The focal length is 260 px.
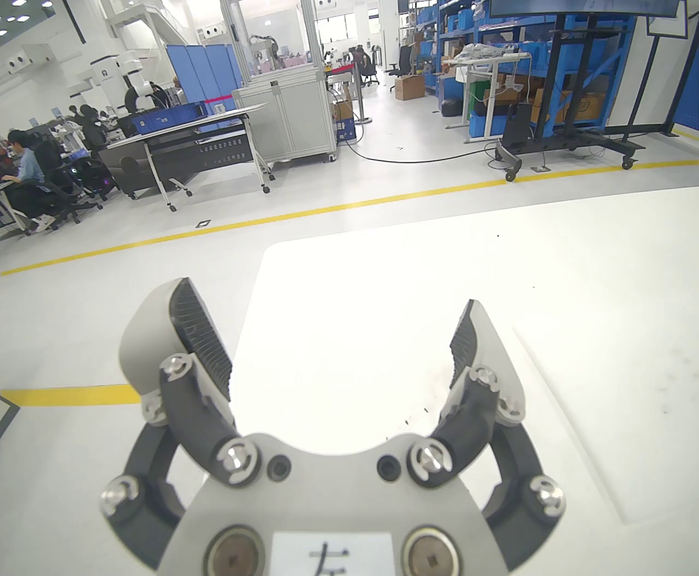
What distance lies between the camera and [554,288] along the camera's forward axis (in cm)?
33.6

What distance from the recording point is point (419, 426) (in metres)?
0.252

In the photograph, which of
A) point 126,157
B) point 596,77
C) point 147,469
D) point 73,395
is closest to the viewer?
point 147,469

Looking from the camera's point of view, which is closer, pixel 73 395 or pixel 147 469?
pixel 147 469

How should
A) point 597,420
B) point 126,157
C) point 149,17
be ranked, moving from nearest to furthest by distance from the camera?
point 597,420 < point 126,157 < point 149,17

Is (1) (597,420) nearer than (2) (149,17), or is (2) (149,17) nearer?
(1) (597,420)

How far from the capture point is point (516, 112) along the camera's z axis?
1952 millimetres

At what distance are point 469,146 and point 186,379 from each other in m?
3.397

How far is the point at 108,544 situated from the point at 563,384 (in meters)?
1.338

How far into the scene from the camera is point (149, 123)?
86.06 inches

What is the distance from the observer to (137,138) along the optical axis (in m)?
2.176

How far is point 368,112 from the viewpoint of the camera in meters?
4.630

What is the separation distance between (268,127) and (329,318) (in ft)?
9.824

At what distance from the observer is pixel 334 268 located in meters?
0.433

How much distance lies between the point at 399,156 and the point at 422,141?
0.519 m

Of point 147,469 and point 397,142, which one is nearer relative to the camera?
point 147,469

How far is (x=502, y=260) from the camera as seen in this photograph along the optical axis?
387mm

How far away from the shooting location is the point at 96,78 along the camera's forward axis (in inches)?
103.83

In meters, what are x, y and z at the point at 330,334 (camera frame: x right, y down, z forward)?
(-0.011, 0.061, 0.345)

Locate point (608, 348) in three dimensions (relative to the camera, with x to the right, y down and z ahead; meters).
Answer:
(0.295, 0.067, 0.267)

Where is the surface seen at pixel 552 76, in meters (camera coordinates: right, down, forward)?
(1.572, -1.562, 1.752)

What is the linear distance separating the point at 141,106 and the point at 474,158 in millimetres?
3651

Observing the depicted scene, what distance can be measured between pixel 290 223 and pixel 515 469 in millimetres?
2143
